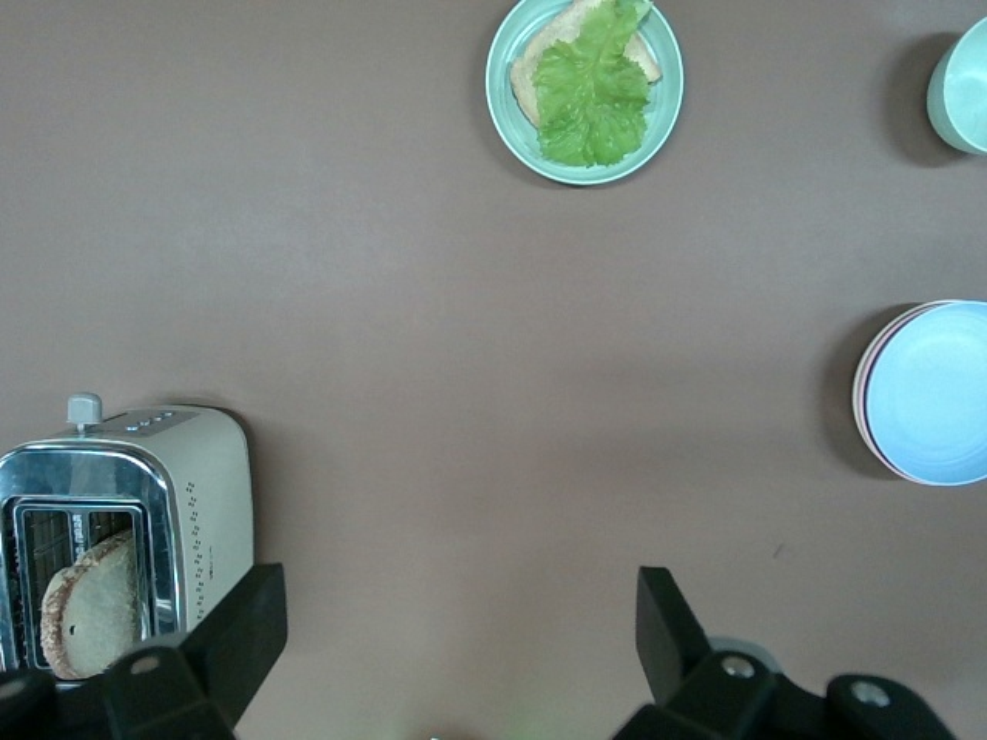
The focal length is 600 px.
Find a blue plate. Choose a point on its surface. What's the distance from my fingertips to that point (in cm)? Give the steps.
Where the fingertips would meet: pixel (460, 602), depth ≈ 16.4 cm
Blue plate: pixel (933, 393), depth ≈ 65.7 cm
Ahead = object depth - fingertip depth = 65.7 - 16.4 = 49.3 cm
Right of the fingertips ≈ 49.4 cm
Down from the fingertips ≈ -4.3 cm
Distance = sqrt(ahead^2 + right^2 + down^2) = sqrt(49.3^2 + 49.4^2 + (-4.3)^2) = 69.9 cm
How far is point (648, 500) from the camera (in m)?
0.680
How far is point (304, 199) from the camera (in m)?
0.625
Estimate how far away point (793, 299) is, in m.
0.655
